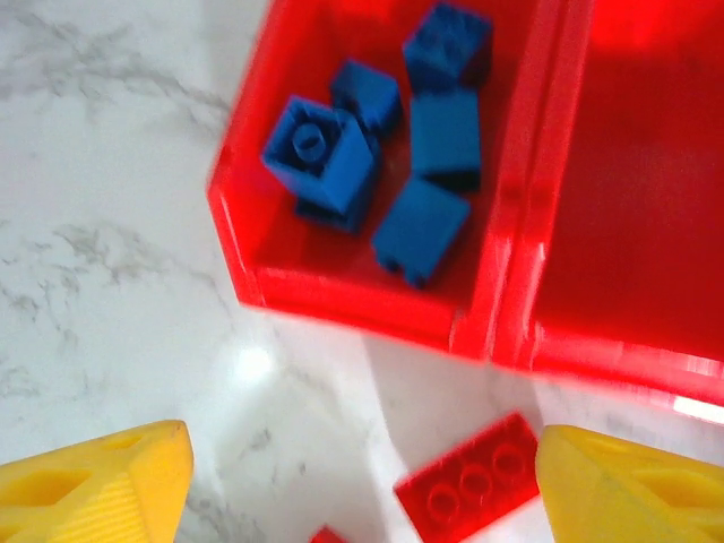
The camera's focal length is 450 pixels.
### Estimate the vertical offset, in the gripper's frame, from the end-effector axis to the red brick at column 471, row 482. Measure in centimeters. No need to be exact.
down 8

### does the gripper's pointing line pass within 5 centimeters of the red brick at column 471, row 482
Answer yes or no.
No

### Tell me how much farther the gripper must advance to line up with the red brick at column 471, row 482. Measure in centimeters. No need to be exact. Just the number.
6

